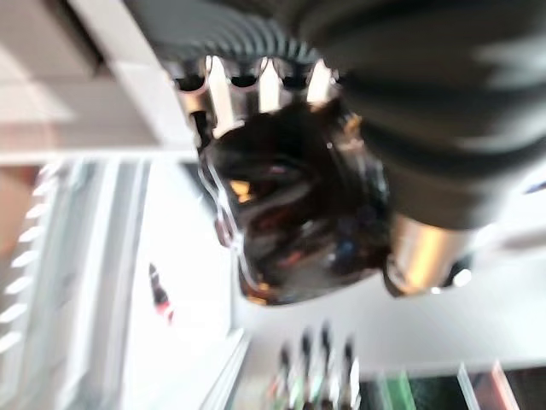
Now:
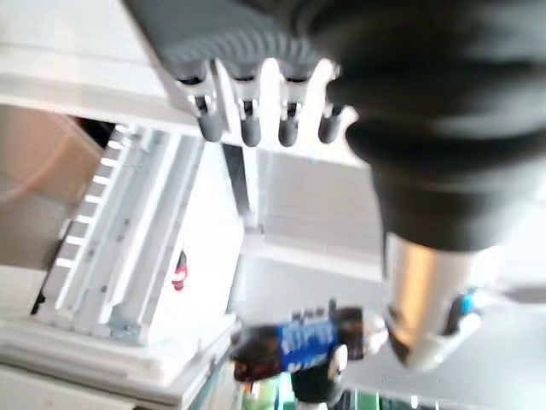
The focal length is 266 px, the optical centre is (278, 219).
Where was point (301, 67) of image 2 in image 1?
on the gripper
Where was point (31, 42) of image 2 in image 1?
out of view
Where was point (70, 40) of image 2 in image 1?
out of view
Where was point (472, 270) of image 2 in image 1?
on the gripper
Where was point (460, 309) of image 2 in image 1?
on the gripper
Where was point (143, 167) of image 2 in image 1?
[80, 208]
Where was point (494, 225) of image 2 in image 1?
on the gripper
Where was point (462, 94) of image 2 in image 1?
on the gripper
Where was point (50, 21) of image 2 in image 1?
out of view
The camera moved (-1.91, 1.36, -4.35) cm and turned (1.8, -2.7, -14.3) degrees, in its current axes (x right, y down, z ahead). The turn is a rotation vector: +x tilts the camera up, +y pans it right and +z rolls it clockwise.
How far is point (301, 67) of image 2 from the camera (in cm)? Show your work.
Same point in image 1: it moves with the camera, so can't triangulate
Depth by eye ≈ 10.7 cm
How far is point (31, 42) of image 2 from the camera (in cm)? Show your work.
Same point in image 1: out of view, so can't triangulate
Depth by eye ≈ 21.7 cm
